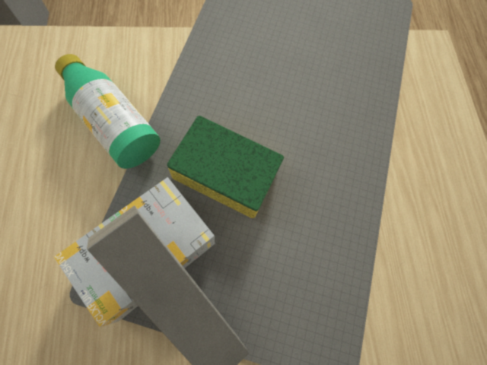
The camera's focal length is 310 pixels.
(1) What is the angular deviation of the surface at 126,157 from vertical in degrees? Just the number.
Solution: 0
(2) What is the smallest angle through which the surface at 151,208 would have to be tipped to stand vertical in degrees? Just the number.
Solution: 90
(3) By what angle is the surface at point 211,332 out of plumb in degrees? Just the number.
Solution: 58
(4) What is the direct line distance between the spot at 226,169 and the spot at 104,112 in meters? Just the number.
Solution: 0.137
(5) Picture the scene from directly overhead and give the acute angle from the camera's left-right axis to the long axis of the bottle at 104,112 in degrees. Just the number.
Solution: 49
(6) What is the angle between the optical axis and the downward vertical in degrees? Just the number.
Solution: 20
